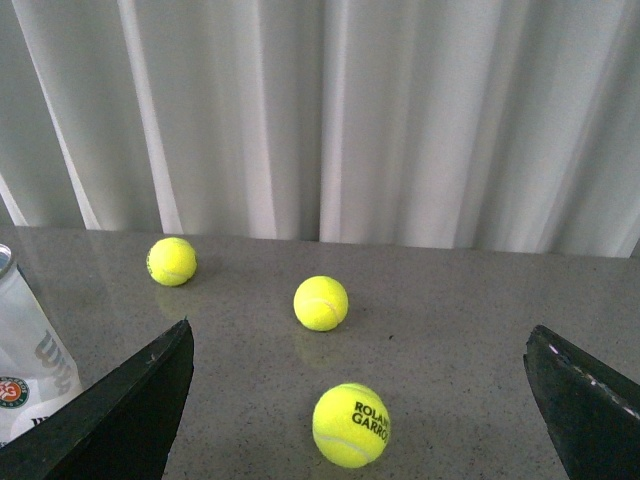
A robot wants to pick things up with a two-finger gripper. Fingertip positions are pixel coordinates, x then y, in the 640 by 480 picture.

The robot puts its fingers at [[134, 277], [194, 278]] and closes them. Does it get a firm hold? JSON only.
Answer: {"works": false, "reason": "slips"}

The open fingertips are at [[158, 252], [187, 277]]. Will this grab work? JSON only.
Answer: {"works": true}

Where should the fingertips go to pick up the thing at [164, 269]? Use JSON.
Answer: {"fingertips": [[143, 263], [200, 264]]}

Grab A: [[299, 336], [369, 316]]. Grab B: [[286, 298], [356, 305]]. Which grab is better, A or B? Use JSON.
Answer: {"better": "B", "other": "misses"}

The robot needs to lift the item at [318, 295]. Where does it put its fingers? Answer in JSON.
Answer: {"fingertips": [[289, 304], [352, 308]]}

